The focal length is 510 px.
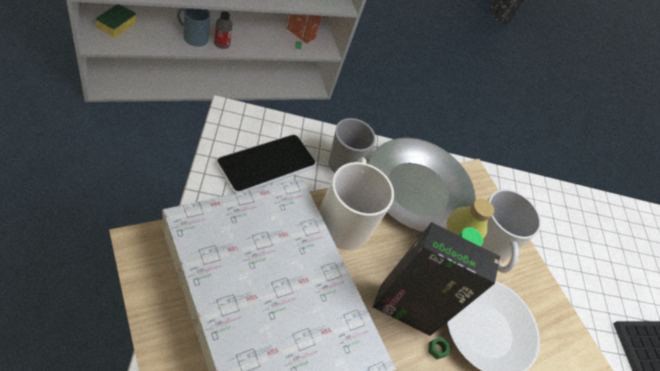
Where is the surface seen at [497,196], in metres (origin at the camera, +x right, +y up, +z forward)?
(0.271, -0.018, 0.816)

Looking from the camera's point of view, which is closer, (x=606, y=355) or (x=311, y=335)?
(x=311, y=335)

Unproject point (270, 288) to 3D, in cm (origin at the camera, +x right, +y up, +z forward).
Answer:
(-7.5, -13.0, 64.1)

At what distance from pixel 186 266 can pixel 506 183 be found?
1.979 ft

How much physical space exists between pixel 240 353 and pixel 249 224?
6.80 inches

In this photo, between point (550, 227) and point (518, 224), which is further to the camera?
point (550, 227)

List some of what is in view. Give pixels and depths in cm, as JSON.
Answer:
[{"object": "box", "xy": [436, 280], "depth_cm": 61.5}, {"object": "plate", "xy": [497, 333], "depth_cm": 74.7}, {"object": "phone", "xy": [265, 163], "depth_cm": 81.2}]

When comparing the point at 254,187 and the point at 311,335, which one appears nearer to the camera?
the point at 311,335

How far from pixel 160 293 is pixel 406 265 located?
1.044 ft

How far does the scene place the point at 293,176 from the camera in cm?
82.2

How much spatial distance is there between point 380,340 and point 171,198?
1163 millimetres

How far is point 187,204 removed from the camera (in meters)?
0.679

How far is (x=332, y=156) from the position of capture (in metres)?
0.828

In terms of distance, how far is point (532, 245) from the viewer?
2.851 ft

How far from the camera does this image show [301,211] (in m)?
0.719

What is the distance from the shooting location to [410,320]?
70.9 centimetres

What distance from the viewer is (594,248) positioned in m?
0.904

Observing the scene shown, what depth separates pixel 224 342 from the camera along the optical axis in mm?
588
